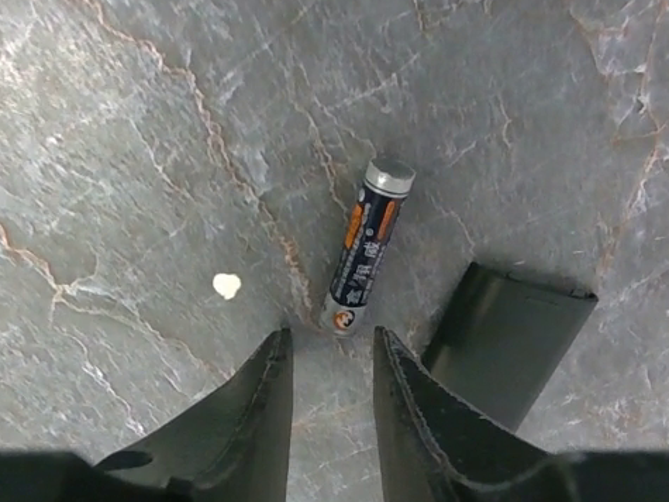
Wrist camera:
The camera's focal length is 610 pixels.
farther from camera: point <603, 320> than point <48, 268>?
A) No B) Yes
B
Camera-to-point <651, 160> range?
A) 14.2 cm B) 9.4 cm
A
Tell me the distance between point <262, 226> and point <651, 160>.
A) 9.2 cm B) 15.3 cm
A
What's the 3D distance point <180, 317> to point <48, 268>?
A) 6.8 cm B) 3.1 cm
B
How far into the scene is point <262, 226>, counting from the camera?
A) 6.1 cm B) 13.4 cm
B
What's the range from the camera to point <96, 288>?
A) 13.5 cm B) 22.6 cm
A
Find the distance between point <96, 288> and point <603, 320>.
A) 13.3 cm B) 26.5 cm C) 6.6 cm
A
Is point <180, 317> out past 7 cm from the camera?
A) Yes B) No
A
